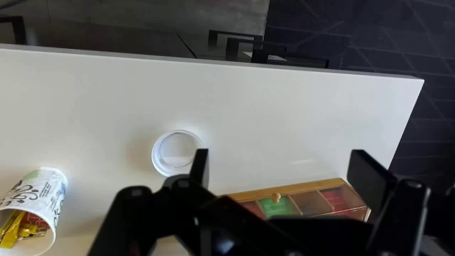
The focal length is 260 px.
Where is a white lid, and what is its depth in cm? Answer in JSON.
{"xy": [176, 146], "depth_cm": 45.9}
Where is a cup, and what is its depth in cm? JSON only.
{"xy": [35, 196], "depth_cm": 34.6}
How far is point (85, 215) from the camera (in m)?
0.469
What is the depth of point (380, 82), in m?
0.517
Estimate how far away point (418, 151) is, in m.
1.944
